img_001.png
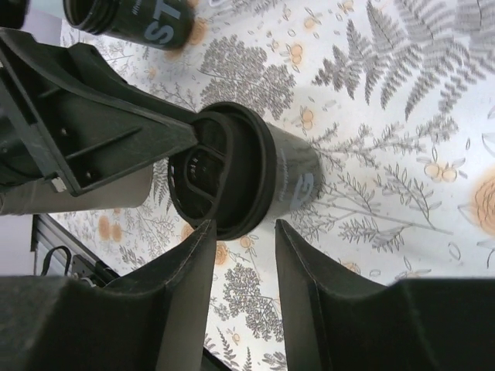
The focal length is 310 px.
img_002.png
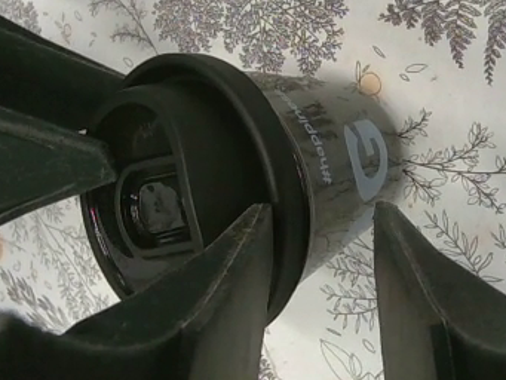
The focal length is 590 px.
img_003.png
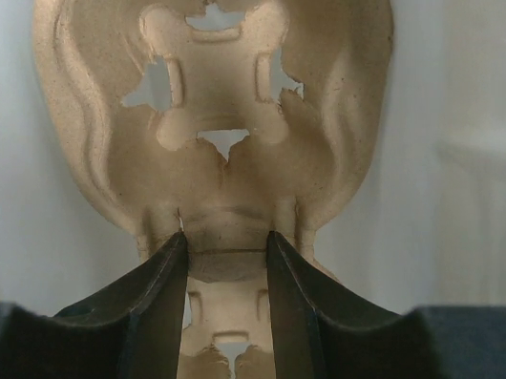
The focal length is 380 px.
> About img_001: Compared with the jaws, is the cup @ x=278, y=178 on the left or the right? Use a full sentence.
Relative to my fingers, the cup @ x=278, y=178 is on my right.
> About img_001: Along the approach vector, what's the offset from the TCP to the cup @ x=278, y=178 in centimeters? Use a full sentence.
For the fingertips to be even with the cup @ x=278, y=178, the arm must advance 4.4 centimeters.
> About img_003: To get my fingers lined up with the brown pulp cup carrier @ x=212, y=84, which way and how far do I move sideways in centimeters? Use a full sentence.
Taken left-right from the claw, the brown pulp cup carrier @ x=212, y=84 is located 0.6 centimeters to the left.
